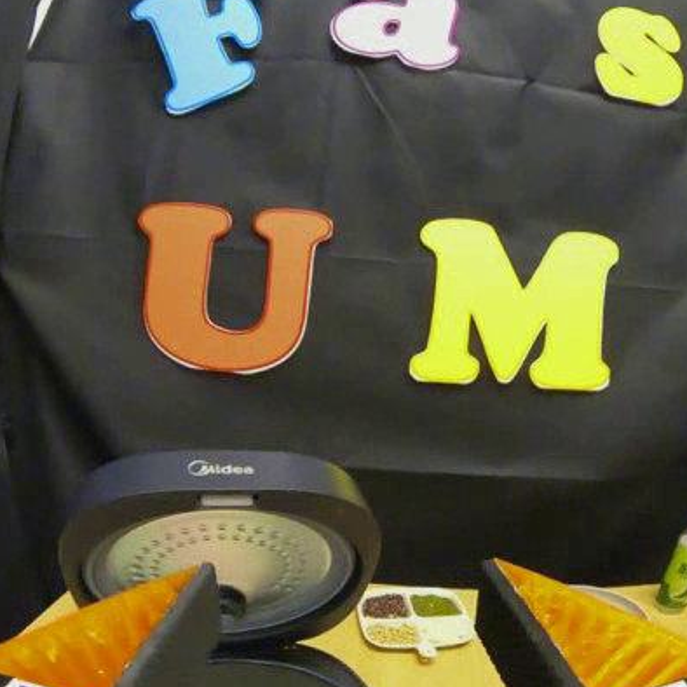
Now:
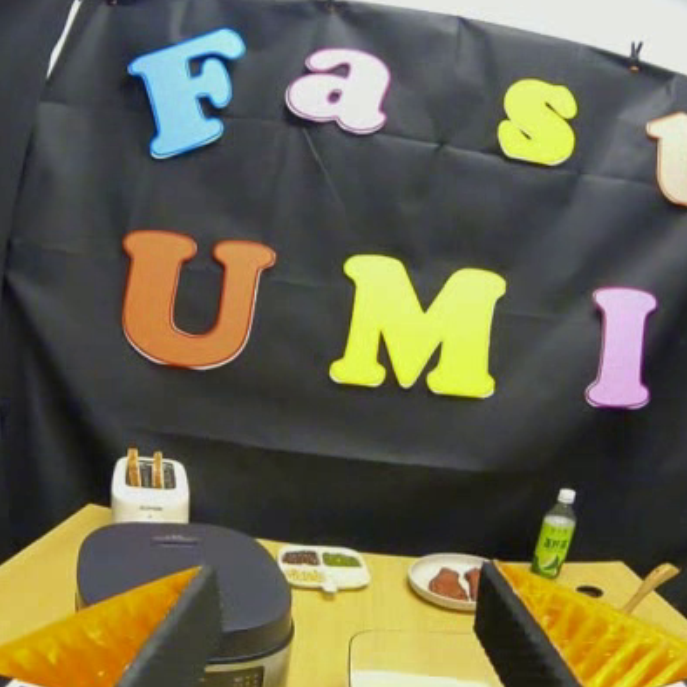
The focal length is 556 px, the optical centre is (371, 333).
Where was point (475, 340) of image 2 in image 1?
[585, 320]
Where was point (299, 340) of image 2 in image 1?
[369, 330]
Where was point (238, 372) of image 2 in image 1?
[294, 374]
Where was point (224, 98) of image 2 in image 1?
[253, 37]
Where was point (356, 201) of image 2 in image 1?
[430, 153]
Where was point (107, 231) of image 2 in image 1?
[117, 208]
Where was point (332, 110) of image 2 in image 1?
[390, 44]
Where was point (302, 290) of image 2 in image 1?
[370, 267]
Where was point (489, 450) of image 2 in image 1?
[605, 455]
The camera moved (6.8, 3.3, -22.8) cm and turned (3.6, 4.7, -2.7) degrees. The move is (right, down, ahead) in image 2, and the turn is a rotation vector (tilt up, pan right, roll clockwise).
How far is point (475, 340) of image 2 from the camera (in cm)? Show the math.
Same point in image 1: (585, 320)
Lens distortion: too large to triangulate
Estimated depth ≈ 113.2 cm
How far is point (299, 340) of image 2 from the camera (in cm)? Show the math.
Same point in image 1: (369, 330)
Lens distortion: small
Corrected for the turn = (369, 330) rotated by (-3.6, -4.7, 2.7) degrees = (323, 364)
Parallax in x = 323 − 299 = 24 px
Pixels from centre = 323 − 371 = -48 px
Depth = (focal length × move right − pixels from centre × move ahead) ÷ parallax = (556 × 6.8 − (-48) × (-22.8)) ÷ 24 = (3780.8 − 1094.4) ÷ 24 = 2686.4 ÷ 24 = 111.9 cm
